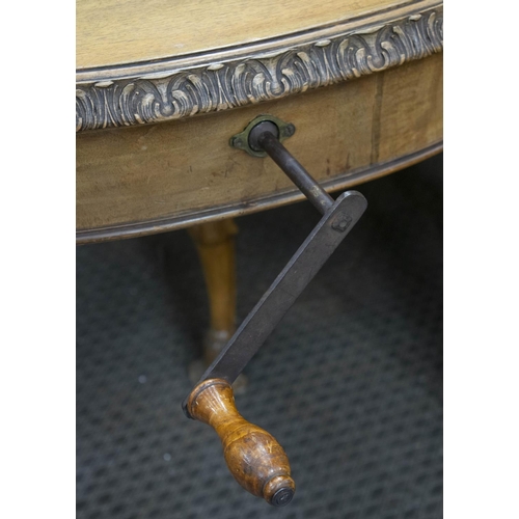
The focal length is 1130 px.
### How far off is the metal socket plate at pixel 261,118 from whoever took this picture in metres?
1.056

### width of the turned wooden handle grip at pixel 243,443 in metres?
0.039

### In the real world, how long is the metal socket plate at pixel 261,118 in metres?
0.062

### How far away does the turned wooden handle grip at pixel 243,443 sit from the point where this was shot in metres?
0.926

